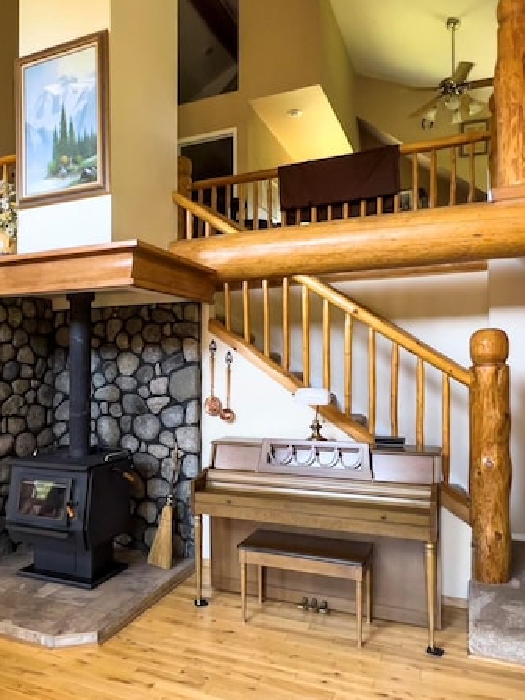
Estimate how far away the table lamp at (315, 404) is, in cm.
342.0
